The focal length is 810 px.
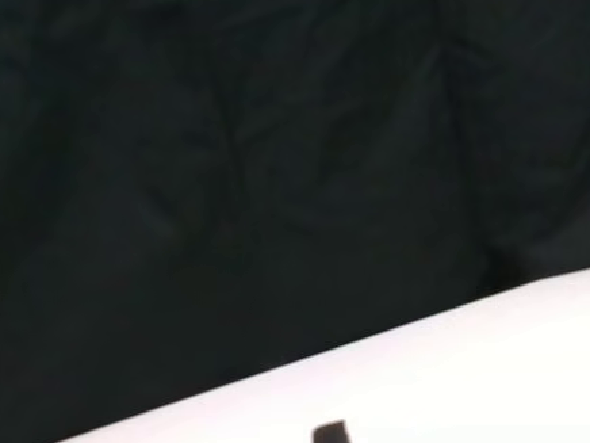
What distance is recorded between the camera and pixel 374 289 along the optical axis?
595mm

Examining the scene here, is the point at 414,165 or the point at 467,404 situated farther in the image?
the point at 414,165

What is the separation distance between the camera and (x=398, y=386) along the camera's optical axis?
508mm

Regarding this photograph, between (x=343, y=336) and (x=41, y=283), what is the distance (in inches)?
8.47

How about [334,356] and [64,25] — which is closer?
[64,25]

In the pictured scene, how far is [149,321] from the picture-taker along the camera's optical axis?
1.820ft

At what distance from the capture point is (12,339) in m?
0.533

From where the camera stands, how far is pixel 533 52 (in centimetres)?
57.4

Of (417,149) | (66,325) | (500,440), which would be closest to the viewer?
(500,440)

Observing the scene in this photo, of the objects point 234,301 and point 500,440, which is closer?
point 500,440

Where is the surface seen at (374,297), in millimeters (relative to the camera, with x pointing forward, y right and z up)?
(596, 58, -56)

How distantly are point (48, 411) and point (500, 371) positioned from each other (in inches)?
11.80

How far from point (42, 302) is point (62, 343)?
31 mm

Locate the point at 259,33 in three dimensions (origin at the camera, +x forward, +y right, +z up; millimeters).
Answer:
(526, -23, 120)

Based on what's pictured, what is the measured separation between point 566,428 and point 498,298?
0.208 metres

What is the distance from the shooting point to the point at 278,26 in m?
0.529

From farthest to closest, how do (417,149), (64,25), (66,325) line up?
(417,149)
(66,325)
(64,25)

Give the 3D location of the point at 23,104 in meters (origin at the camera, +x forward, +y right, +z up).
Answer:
(0.504, -0.164, 0.070)

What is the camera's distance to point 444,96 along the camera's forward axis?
586mm

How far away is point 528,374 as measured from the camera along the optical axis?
473 millimetres

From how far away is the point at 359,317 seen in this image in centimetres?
59.7

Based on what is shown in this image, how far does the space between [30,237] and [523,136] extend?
1.143 feet

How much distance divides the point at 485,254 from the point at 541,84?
13.3cm
